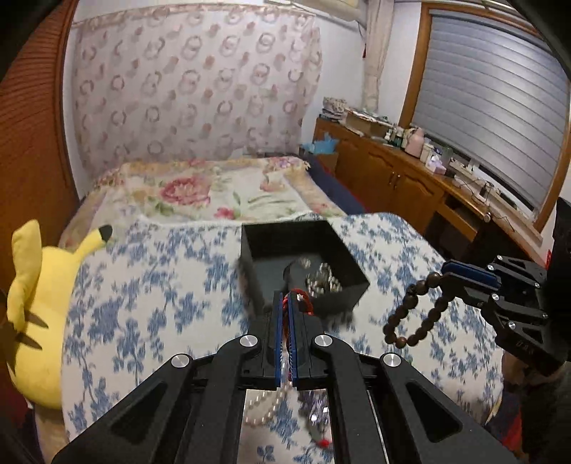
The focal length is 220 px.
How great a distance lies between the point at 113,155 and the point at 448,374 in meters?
2.344

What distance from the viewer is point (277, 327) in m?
0.091

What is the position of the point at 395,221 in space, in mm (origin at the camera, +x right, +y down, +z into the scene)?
(267, -52, 483)

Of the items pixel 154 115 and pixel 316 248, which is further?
pixel 154 115

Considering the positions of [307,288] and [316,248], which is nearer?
[307,288]

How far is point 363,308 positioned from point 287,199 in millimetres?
819

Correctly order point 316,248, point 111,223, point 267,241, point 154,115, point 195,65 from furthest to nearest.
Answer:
point 154,115 > point 195,65 > point 111,223 > point 316,248 > point 267,241

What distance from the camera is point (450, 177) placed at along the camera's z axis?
1.263 meters

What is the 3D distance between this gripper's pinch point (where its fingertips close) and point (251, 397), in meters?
0.130

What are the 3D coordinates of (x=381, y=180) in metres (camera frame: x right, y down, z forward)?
(0.732, -0.478, 1.507)

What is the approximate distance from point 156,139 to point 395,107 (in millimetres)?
2209

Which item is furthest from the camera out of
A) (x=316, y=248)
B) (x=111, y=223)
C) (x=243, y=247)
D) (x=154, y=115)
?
(x=154, y=115)

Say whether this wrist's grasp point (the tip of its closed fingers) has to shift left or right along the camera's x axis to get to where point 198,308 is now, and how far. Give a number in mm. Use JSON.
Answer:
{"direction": "left", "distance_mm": 104}

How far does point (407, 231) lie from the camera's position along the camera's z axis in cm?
45.8

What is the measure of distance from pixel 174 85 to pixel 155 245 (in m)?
1.794

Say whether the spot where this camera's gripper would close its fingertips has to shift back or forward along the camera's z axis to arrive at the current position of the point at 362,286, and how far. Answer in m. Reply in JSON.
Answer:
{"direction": "forward", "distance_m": 0.108}

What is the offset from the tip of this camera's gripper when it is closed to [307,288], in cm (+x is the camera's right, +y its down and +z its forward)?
(3.0, 2.6, 15.7)

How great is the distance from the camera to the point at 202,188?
100.8 centimetres

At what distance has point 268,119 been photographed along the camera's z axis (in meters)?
1.854

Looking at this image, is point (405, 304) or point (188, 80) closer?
point (405, 304)

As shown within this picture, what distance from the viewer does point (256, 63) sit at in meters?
1.444

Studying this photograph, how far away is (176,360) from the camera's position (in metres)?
0.064

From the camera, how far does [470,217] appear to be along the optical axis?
100.1cm

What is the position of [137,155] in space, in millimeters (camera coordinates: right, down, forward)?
(-1328, -783, 1528)

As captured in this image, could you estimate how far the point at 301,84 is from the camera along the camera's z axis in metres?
1.703

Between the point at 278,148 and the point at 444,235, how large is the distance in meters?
1.722

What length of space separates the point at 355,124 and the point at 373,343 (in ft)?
6.168
